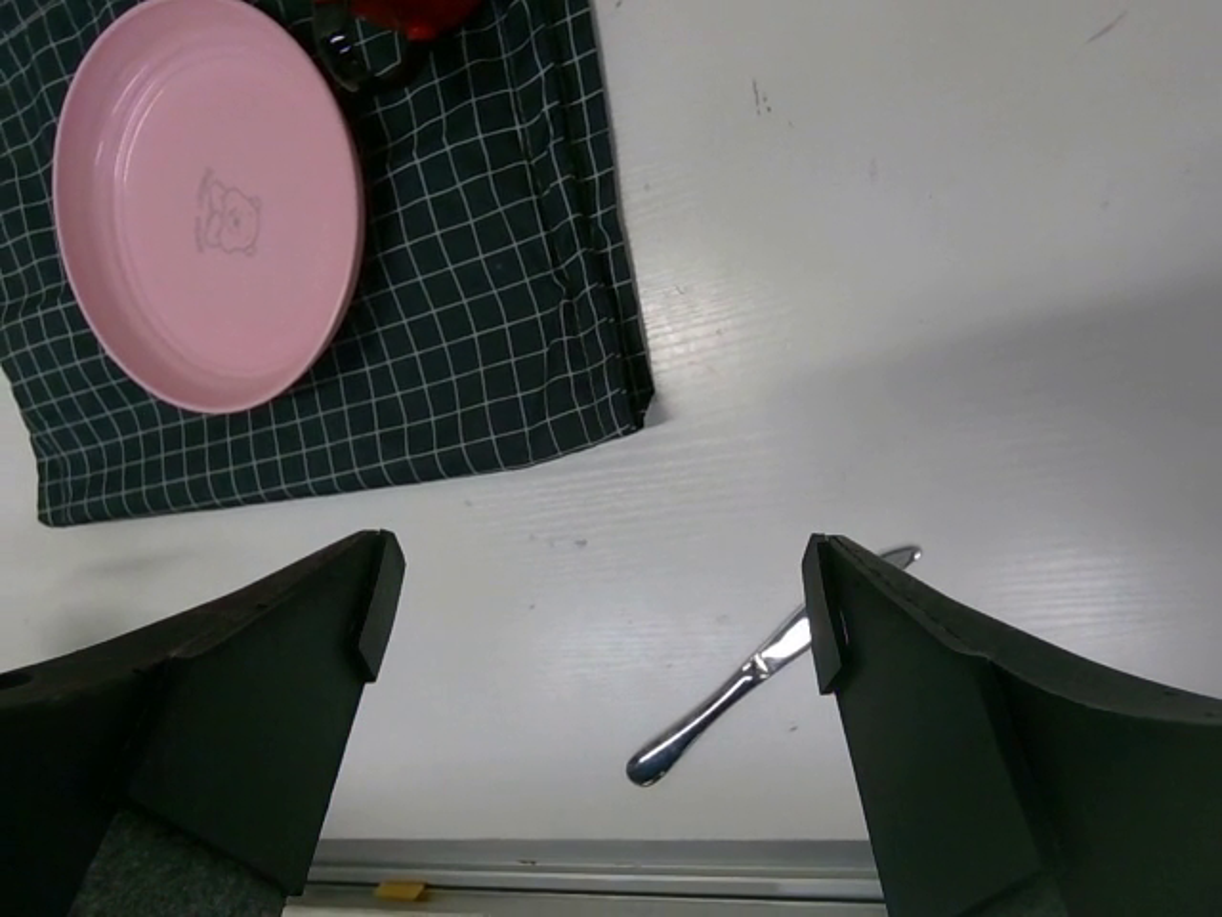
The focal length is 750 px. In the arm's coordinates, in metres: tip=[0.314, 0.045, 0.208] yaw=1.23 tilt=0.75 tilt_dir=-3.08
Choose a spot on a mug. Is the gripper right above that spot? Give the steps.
Mug: at (422, 33)
Spot straight below the gripper: (769, 417)
Gap right in the image: about -0.149 m
Gap up in the image: about 0.163 m
Image right, in the arm's axes = (cos(yaw), sin(yaw)) = (cos(1.23), sin(1.23)) = (0.334, 0.942)
Image up, in the arm's axes = (-sin(yaw), cos(yaw)) = (-0.942, 0.334)
Move = gap right * image right + gap up * image up = -0.149 * (0.334, 0.942) + 0.163 * (-0.942, 0.334) = (-0.203, -0.086) m
Target = tip + move = (0.314, 0.045) + (-0.203, -0.086) = (0.111, -0.041) m
Distance to move = sqrt((-0.203)^2 + (-0.086)^2) = 0.220 m
Lined up (within 0.02 m)? 0.220 >= 0.02, so no
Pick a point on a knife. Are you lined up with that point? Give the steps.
Knife: at (787, 644)
Spot straight below the gripper: (769, 417)
Gap right in the image: about 0.012 m
Gap up in the image: about -0.105 m
Image right, in the arm's axes = (cos(yaw), sin(yaw)) = (cos(1.23), sin(1.23)) = (0.334, 0.942)
Image up, in the arm's axes = (-sin(yaw), cos(yaw)) = (-0.942, 0.334)
Move = gap right * image right + gap up * image up = 0.012 * (0.334, 0.942) + (-0.105) * (-0.942, 0.334) = (0.103, -0.024) m
Target = tip + move = (0.314, 0.045) + (0.103, -0.024) = (0.417, 0.021) m
Distance to move = sqrt(0.103^2 + (-0.024)^2) = 0.106 m
Lined up (within 0.02 m)? 0.106 >= 0.02, so no
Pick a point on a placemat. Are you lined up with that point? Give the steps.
Placemat: at (485, 352)
Spot straight below the gripper: (769, 417)
Gap right in the image: about -0.133 m
Gap up in the image: about 0.026 m
Image right, in the arm's axes = (cos(yaw), sin(yaw)) = (cos(1.23), sin(1.23)) = (0.334, 0.942)
Image up, in the arm's axes = (-sin(yaw), cos(yaw)) = (-0.942, 0.334)
Move = gap right * image right + gap up * image up = -0.133 * (0.334, 0.942) + 0.026 * (-0.942, 0.334) = (-0.069, -0.117) m
Target = tip + move = (0.314, 0.045) + (-0.069, -0.117) = (0.245, -0.072) m
Distance to move = sqrt((-0.069)^2 + (-0.117)^2) = 0.136 m
Lined up (within 0.02 m)? 0.136 >= 0.02, so no
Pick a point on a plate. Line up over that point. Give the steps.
Plate: at (205, 176)
Spot straight below the gripper: (769, 417)
Gap right in the image: about -0.294 m
Gap up in the image: about 0.114 m
Image right, in the arm's axes = (cos(yaw), sin(yaw)) = (cos(1.23), sin(1.23)) = (0.334, 0.942)
Image up, in the arm's axes = (-sin(yaw), cos(yaw)) = (-0.942, 0.334)
Move = gap right * image right + gap up * image up = -0.294 * (0.334, 0.942) + 0.114 * (-0.942, 0.334) = (-0.206, -0.239) m
Target = tip + move = (0.314, 0.045) + (-0.206, -0.239) = (0.108, -0.194) m
Distance to move = sqrt((-0.206)^2 + (-0.239)^2) = 0.316 m
Lined up before moving (within 0.02 m)? 0.316 >= 0.02, so no
